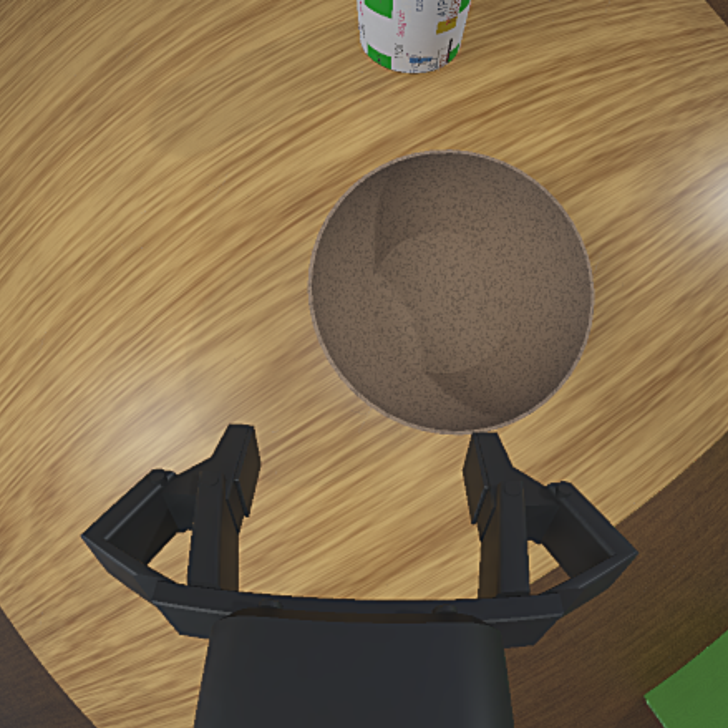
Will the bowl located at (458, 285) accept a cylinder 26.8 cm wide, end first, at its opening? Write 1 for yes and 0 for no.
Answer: 0
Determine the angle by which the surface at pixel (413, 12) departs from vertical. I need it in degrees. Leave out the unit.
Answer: 0
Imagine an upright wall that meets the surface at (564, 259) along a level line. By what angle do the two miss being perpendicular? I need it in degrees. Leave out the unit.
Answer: 77
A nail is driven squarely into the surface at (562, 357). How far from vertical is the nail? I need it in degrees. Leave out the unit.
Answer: 81
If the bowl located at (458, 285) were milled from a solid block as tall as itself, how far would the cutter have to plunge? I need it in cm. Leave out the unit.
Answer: 6.2
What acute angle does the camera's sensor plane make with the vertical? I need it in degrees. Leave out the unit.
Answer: 87
